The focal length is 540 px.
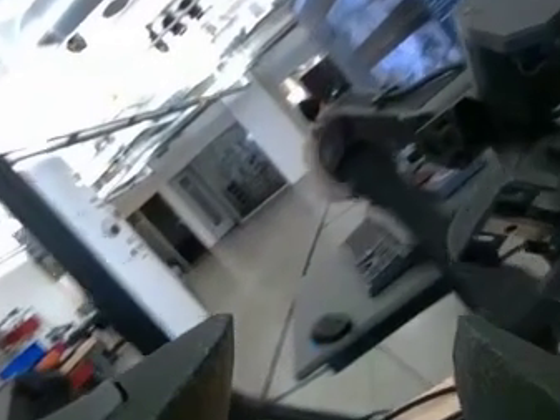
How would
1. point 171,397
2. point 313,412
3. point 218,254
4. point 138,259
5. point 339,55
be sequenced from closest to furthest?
point 171,397 < point 313,412 < point 339,55 < point 138,259 < point 218,254

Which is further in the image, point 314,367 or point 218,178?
point 218,178

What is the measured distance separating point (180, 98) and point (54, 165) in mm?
1364

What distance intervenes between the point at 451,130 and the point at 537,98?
0.07 metres

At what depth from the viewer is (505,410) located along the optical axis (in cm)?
8.1

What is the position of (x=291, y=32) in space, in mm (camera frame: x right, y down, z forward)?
(114, -1669, 5178)

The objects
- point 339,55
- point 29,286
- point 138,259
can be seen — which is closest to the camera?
point 339,55

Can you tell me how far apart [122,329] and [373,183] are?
345 mm

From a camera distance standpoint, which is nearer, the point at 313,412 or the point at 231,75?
the point at 313,412

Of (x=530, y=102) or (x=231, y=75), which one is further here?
(x=231, y=75)

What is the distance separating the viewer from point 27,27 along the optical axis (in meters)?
3.56

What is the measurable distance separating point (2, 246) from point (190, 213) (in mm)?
1693

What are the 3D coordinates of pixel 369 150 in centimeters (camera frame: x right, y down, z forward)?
(10.4, -6.8, 62.4)

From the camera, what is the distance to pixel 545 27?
278mm

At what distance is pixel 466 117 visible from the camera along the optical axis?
36.1 cm

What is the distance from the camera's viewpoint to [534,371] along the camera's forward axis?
3.02 inches

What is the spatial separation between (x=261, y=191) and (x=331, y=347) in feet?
14.46

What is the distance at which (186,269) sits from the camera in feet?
17.89

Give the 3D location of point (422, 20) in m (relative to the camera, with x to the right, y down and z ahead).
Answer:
(0.247, -0.326, 0.943)

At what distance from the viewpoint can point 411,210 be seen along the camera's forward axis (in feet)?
2.04

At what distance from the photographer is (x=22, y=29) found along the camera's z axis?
140.67 inches

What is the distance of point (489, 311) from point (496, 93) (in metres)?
0.34

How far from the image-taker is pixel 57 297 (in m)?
4.95
